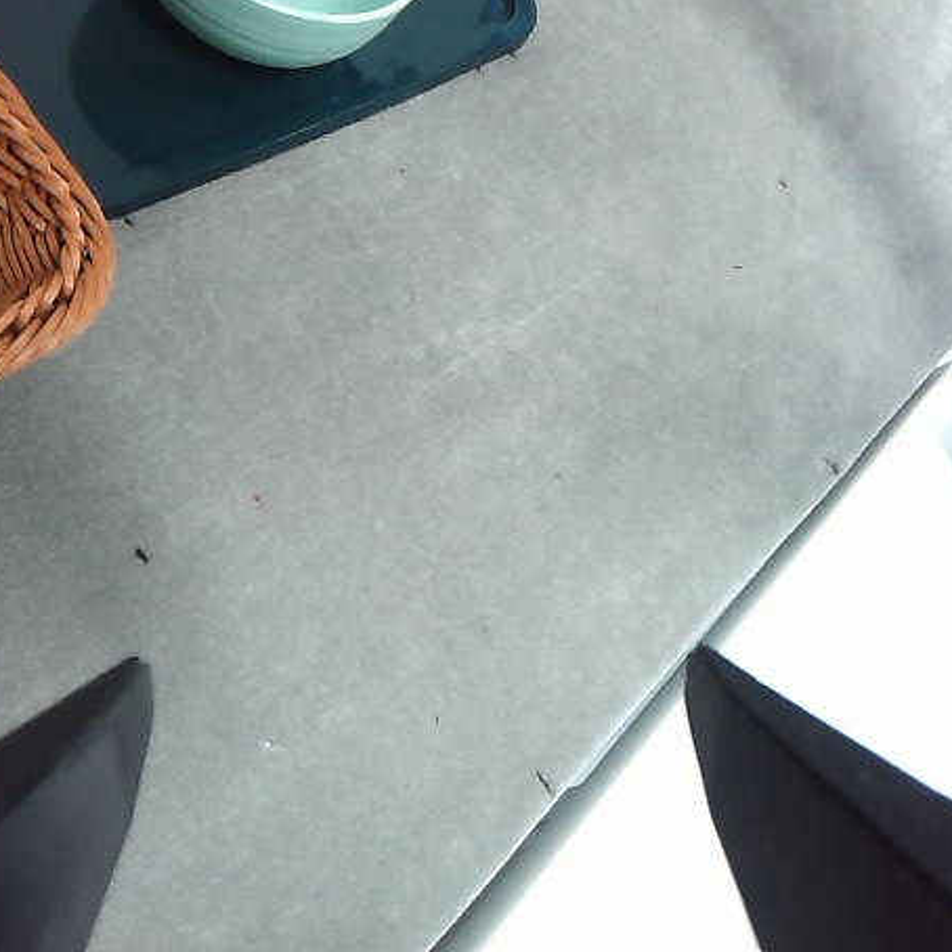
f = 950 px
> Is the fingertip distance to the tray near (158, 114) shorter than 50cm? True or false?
true
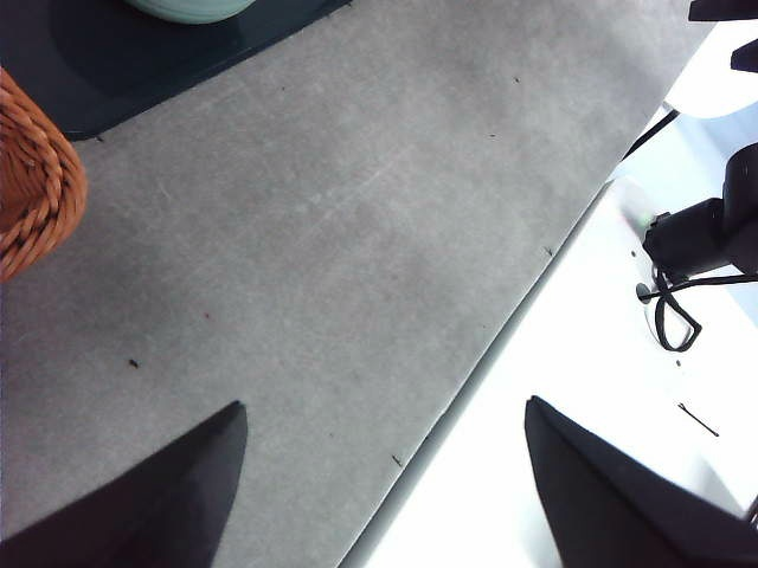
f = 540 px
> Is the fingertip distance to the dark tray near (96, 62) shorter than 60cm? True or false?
true
